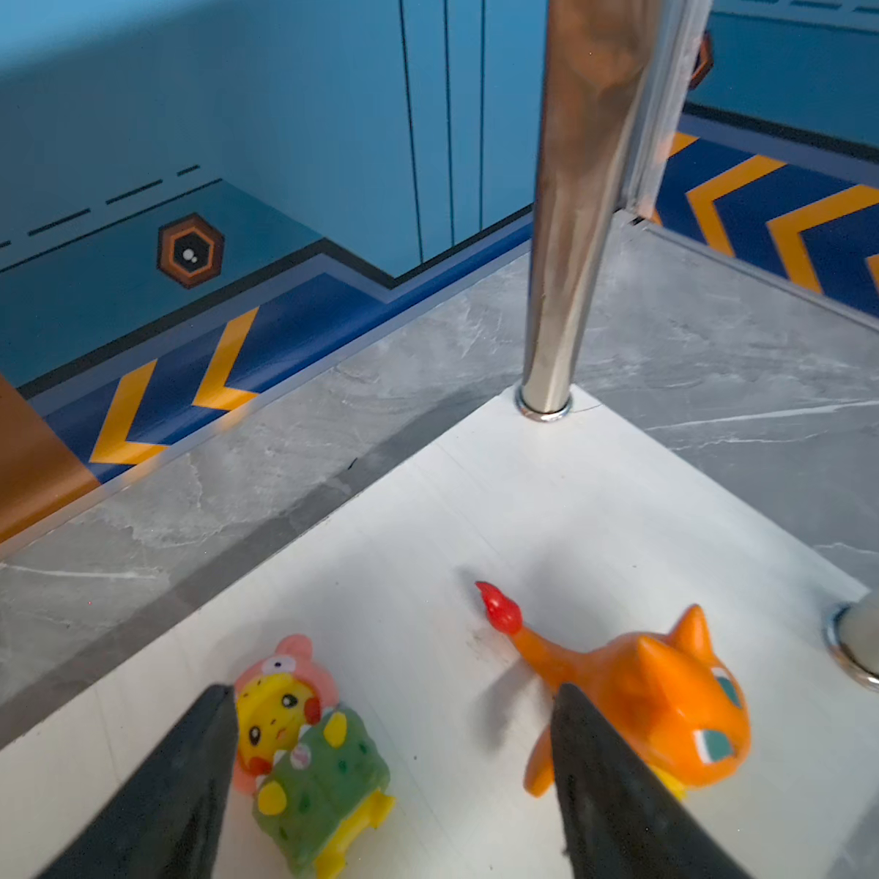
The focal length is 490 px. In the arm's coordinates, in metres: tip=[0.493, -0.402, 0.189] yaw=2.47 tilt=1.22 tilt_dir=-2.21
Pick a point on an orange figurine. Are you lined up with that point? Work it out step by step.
Orange figurine: pixel (657, 700)
Where the gripper would land if lowered vertically: (416, 808)
Offset right in the picture ≈ 0.066 m
Offset up in the picture ≈ 0.012 m
Picture right, in the arm's axes = (cos(yaw), sin(yaw)) = (cos(2.47), sin(2.47)) = (-0.783, 0.622)
Picture up, in the arm's axes = (-sin(yaw), cos(yaw)) = (-0.622, -0.783)
Move = offset right × picture right + offset up × picture up = 0.066 × (-0.783, 0.622) + 0.012 × (-0.622, -0.783) = (-0.059, 0.032) m
Target = tip + move = (0.493, -0.402) + (-0.059, 0.032) = (0.434, -0.370) m
Distance to move = √((-0.059)² + 0.032²) = 0.067 m
Lined up (within 0.02 m)? 0.067 ≥ 0.02, so no
